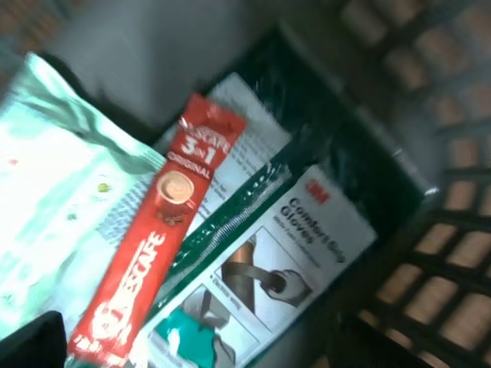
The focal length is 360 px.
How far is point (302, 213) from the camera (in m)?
0.210
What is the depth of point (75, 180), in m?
0.180
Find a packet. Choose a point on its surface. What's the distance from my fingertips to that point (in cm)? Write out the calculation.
Where the fingertips would meet: at (191, 330), depth ~ 9.5 cm
Packet: at (211, 128), depth ~ 19.9 cm
Ahead = object depth - fingertip depth = 19.9 - 9.5 = 10.4 cm
Right of the fingertips ~ 1.0 cm
Down from the fingertips ~ -7.4 cm
Straight-line distance = sqrt(ahead**2 + right**2 + down**2) = sqrt(10.4**2 + 1.0**2 + (-7.4)**2) = 12.8 cm
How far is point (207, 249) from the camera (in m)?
0.207
